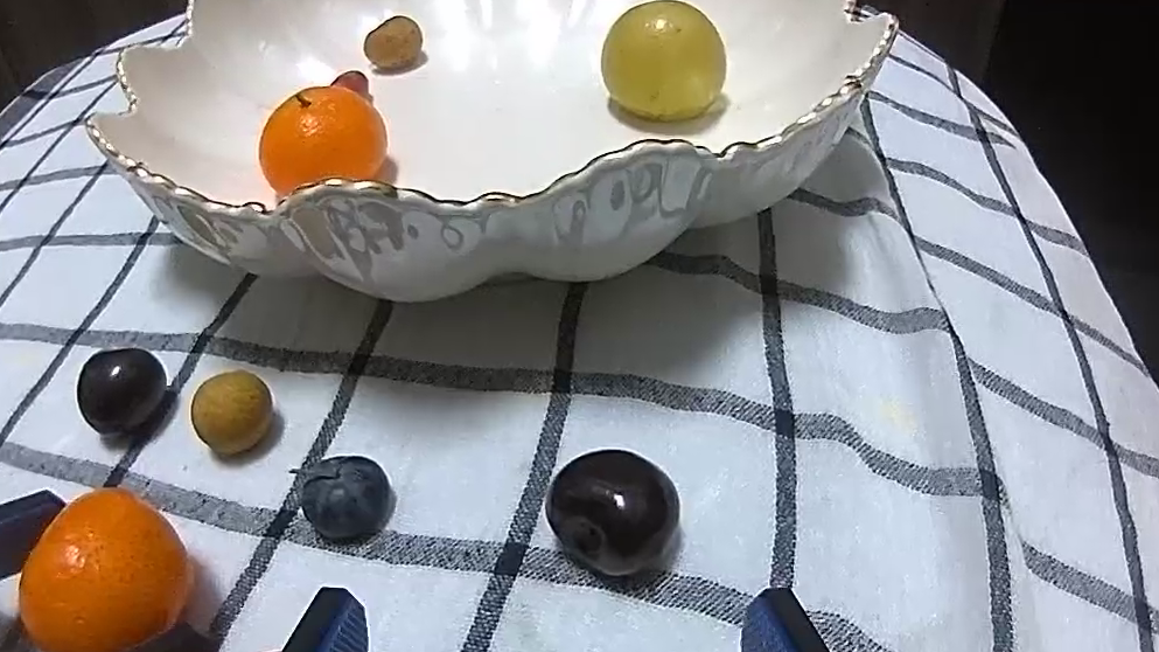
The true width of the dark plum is 2.9 cm.
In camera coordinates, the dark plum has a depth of 14.6 cm.
